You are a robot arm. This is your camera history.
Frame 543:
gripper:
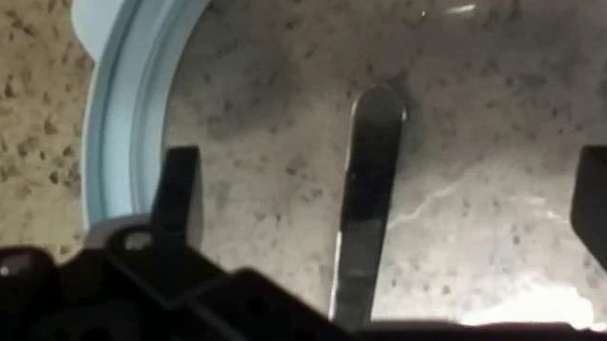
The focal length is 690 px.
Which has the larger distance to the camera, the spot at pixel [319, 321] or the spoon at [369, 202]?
Farther: the spoon at [369, 202]

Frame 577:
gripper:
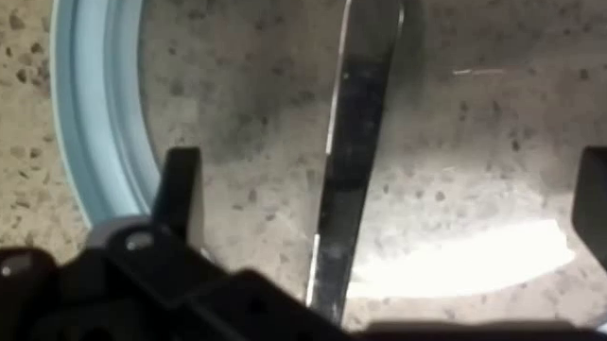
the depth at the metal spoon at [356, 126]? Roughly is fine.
Close to 7 inches.

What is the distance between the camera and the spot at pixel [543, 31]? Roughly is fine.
Depth: 7 inches.

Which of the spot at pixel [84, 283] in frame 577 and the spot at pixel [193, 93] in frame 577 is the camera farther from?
That's the spot at pixel [193, 93] in frame 577.

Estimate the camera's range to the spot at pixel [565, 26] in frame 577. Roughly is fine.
7 inches, roughly.

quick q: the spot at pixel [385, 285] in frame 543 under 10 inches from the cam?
yes

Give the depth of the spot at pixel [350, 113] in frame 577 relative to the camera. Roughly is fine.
Depth: 7 inches.

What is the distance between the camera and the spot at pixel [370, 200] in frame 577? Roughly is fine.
About 7 inches.

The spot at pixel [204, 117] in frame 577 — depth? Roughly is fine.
It's 7 inches away.

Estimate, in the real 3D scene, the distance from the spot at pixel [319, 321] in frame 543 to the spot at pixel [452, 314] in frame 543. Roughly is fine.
I'd say 4 inches.

